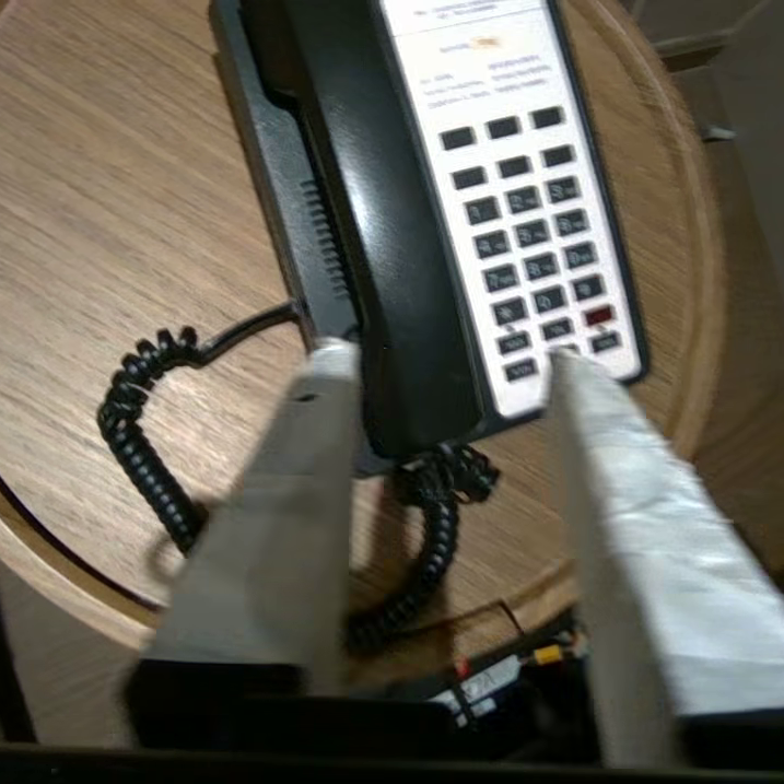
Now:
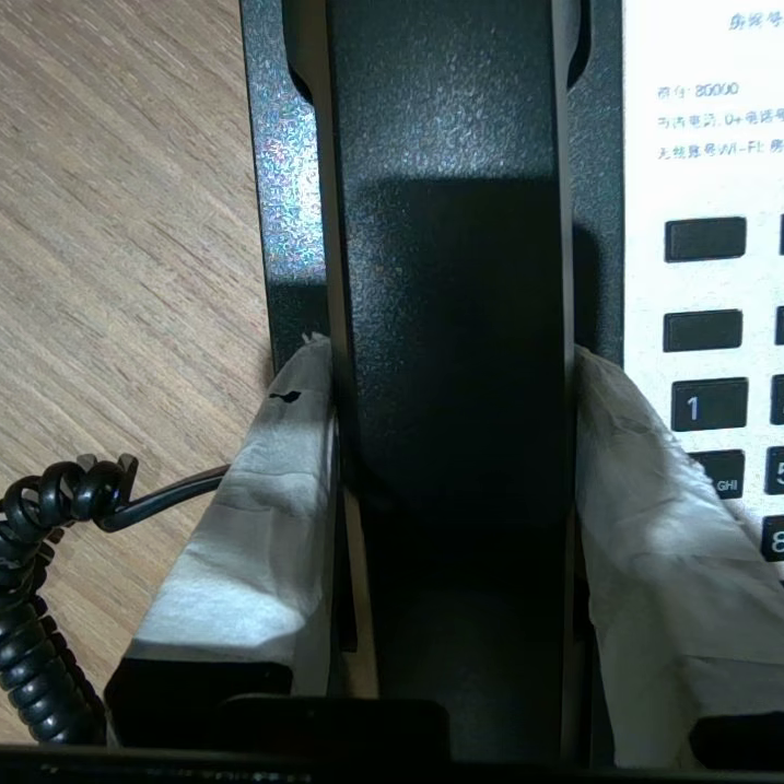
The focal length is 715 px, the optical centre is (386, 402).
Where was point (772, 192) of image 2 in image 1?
[478, 115]
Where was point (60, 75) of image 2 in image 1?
[103, 114]
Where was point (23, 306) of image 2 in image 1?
[93, 241]
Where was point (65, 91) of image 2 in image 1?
[107, 122]
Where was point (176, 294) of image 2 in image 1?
[184, 225]
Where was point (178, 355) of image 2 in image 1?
[189, 259]
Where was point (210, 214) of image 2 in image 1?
[198, 179]
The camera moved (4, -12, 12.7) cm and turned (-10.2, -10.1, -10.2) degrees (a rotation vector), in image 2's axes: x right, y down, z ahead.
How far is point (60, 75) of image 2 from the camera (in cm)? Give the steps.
Match in image 1: (103, 114)
Lens distortion: small
With the camera's turn undone = (103, 114) rotated by (10.2, 10.1, 10.2) degrees = (289, -66)
Parallax in x = 289 − 60 = 229 px
Pixels from centre = 289 − 386 = -97 px
Depth = (focal length × move right − pixels from centre × move ahead) / parallax = (715 × 4 − (-97) × 12.7) / 229 = (2860 − (-1231.9)) / 229 = 4091.9 / 229 = 17.9 cm
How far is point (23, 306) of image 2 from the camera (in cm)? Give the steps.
Match in image 1: (93, 241)
Lens distortion: small
With the camera's turn undone = (93, 241) rotated by (10.2, 10.1, 10.2) degrees = (262, 73)
Parallax in x = 262 − 23 = 239 px
Pixels from centre = 262 − 386 = -124 px
Depth = (focal length × move right − pixels from centre × move ahead) / parallax = (715 × 4 − (-124) × 12.7) / 239 = (2860 − (-1574.8)) / 239 = 4434.8 / 239 = 18.6 cm
